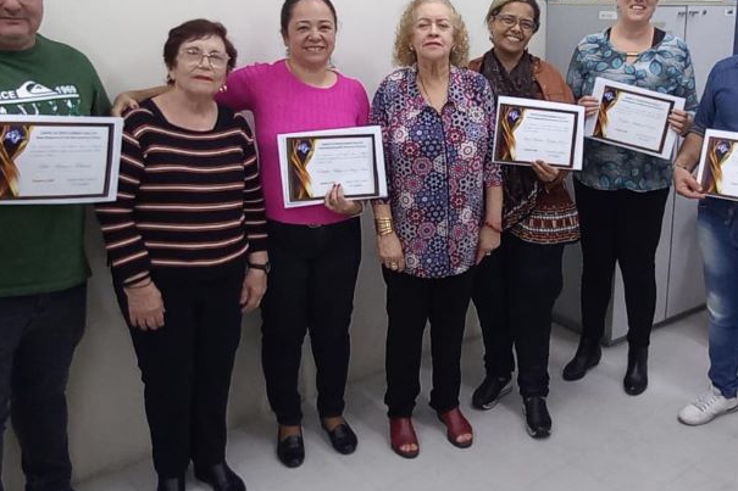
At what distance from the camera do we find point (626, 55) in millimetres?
2429

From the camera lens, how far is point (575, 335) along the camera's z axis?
3365 millimetres

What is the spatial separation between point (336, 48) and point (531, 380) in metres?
1.37

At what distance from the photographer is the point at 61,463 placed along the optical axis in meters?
2.10

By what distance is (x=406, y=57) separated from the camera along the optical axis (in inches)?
86.7

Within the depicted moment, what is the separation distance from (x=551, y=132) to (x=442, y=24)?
488 mm

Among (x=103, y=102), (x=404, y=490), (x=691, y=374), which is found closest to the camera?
(x=103, y=102)

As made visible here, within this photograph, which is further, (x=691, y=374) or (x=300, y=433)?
(x=691, y=374)

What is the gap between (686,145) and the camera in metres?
2.41

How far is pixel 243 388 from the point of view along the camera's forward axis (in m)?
2.65

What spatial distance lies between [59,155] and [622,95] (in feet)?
5.65

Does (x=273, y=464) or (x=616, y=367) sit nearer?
(x=273, y=464)

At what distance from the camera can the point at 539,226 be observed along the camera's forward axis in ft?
7.86

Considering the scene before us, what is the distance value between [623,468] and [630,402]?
0.45 meters

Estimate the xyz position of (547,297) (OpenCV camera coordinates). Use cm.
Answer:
(62, 18, 251)

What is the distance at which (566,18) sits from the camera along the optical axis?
309 centimetres

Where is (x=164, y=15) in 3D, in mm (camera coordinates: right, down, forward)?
(-620, -697, 2137)

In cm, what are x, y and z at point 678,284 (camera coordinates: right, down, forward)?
(147, 18, 343)

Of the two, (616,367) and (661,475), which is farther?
(616,367)

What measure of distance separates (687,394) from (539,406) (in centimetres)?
67

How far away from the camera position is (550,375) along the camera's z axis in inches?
118

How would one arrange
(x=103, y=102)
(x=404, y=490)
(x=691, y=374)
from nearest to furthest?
1. (x=103, y=102)
2. (x=404, y=490)
3. (x=691, y=374)

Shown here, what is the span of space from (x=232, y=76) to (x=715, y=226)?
162 cm
